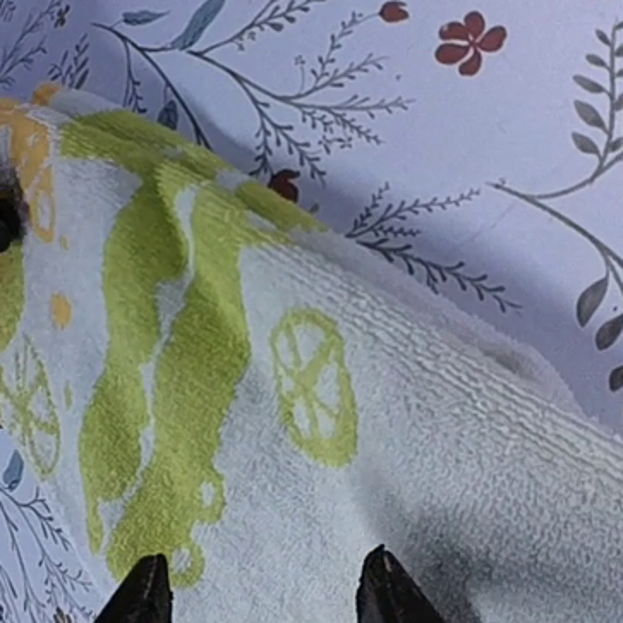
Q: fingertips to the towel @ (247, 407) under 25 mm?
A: No.
